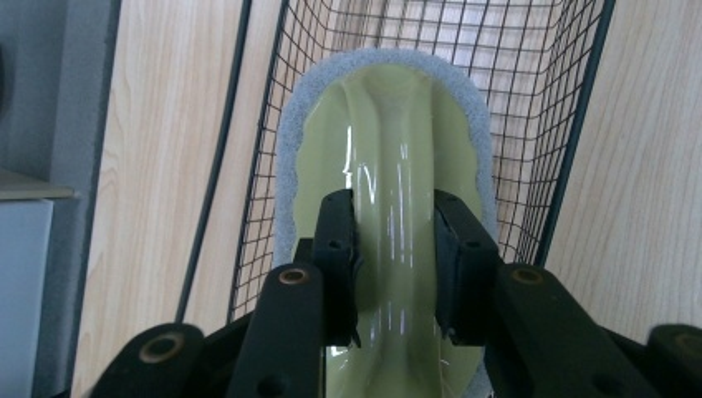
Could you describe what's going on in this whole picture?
A black two-jawed gripper is closed around the raised grip of a glossy pale green scrubber with a grey pad. The scrubber is above a dark wire basket on a light wood-grain surface. A dark cable runs beside the basket, and part of a grey object shows at the left edge.
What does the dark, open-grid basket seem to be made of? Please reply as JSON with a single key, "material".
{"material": "metal wire"}
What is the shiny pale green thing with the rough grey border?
A handheld scrubber
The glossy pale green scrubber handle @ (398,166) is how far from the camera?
It's roughly 8.7 cm from the lens.
